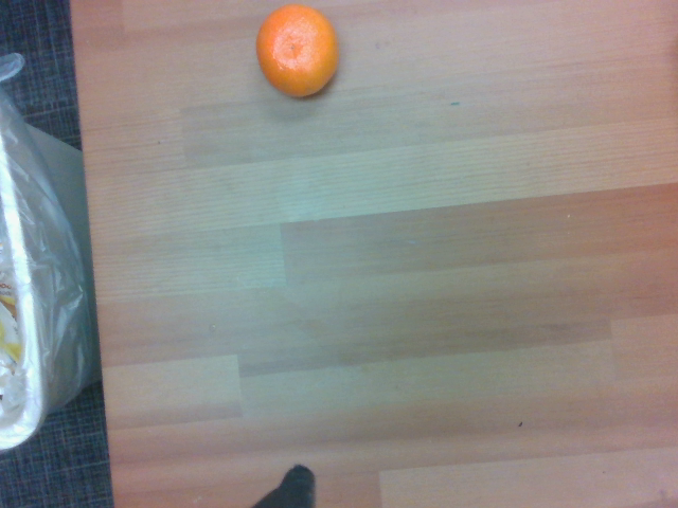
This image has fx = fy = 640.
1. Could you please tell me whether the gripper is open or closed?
I'm afraid that can't be told, as only one dark tip is visible at the bottom edge.
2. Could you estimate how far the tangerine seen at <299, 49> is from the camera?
The camera is separated from the tangerine seen at <299, 49> by 40.9 cm.
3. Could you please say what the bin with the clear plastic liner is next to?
The wooden surface
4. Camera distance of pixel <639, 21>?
Along the camera's viewing axis, pixel <639, 21> is 43.8 cm out.
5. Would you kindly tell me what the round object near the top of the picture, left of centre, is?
It is an orange citrus fruit that looks like a tangerine.
